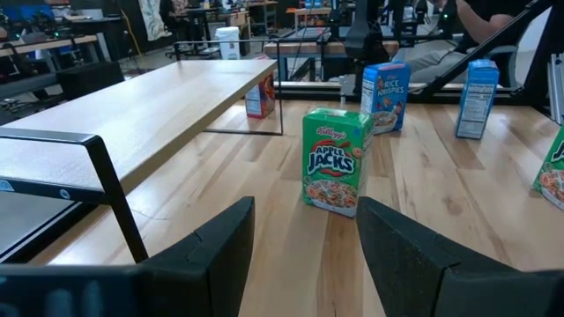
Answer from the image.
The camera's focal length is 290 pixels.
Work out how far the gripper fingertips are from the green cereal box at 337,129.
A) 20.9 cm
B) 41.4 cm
A
